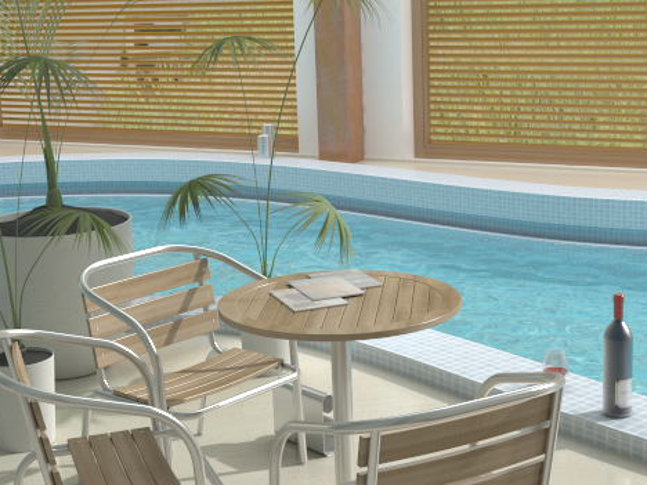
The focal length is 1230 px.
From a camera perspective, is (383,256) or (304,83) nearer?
(383,256)

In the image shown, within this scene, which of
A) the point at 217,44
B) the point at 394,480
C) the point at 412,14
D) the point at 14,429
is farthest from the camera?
the point at 412,14

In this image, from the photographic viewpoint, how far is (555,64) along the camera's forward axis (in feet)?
33.9

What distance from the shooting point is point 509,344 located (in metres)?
6.29

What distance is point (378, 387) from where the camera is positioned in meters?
4.94

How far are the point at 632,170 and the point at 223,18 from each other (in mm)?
4328

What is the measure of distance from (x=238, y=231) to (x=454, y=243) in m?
1.70

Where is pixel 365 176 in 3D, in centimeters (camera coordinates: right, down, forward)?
(33, -52, 961)

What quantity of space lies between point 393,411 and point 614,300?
964mm

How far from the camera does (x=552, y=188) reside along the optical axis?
872 centimetres

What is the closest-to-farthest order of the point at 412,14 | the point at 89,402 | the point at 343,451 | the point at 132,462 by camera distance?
the point at 89,402
the point at 132,462
the point at 343,451
the point at 412,14

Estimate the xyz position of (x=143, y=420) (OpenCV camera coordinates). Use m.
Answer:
(-0.68, 0.68, 4.67)

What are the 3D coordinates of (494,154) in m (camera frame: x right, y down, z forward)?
(1.47, -0.76, 10.50)

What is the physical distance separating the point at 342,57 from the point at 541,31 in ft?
5.57

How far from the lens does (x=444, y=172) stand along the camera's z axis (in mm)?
10075

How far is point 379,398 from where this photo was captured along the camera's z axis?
4.81 metres

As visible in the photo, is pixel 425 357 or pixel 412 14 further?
pixel 412 14

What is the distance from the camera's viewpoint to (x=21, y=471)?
3.46 metres

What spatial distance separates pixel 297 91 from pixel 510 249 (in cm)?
337

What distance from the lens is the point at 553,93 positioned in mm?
17700

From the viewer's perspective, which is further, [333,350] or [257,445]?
[257,445]

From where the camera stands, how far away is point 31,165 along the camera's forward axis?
11.0m

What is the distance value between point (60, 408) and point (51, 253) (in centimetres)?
62
